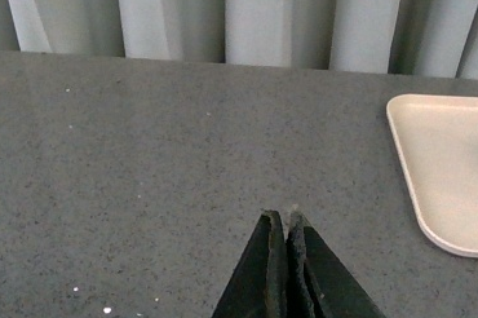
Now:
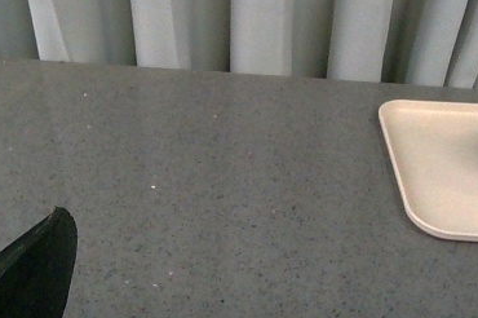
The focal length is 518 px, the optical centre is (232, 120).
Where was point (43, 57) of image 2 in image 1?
[23, 47]
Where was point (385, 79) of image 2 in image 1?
[393, 69]
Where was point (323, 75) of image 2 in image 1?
[325, 66]
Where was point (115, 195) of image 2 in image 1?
[97, 207]
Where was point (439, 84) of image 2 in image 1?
[451, 75]
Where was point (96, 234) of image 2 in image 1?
[74, 253]
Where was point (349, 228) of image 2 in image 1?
[356, 243]
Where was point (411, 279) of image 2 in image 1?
[426, 305]
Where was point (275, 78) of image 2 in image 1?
[274, 69]
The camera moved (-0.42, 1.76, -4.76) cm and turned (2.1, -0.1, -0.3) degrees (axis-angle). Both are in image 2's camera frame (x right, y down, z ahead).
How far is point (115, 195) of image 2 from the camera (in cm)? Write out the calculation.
Match in image 1: (97, 207)
Lens distortion: small
With the camera's turn undone = (97, 207) rotated by (-2.1, 0.1, 0.3) degrees = (97, 226)
Parallax in y = 226 - 195 = 31 px
Pixels from centre = 226 - 120 = 106 px
Depth = (focal length * move down - pixels from centre * move ahead) / parallax = (518 * 1.76 - 106 * (-4.76)) / 31 = (911.68 - (-504.56)) / 31 = 1416.24 / 31 = 45.7 cm
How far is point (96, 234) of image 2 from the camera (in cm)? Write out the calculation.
Match in image 1: (74, 253)
Lens distortion: small
With the camera's turn undone = (74, 253) rotated by (-2.1, 0.1, 0.3) degrees = (73, 273)
Parallax in y = 273 - 234 = 39 px
Pixels from centre = 273 - 120 = 153 px
Depth = (focal length * move down - pixels from centre * move ahead) / parallax = (518 * 1.76 - 153 * (-4.76)) / 39 = (911.68 - (-728.28)) / 39 = 1639.96 / 39 = 42.1 cm
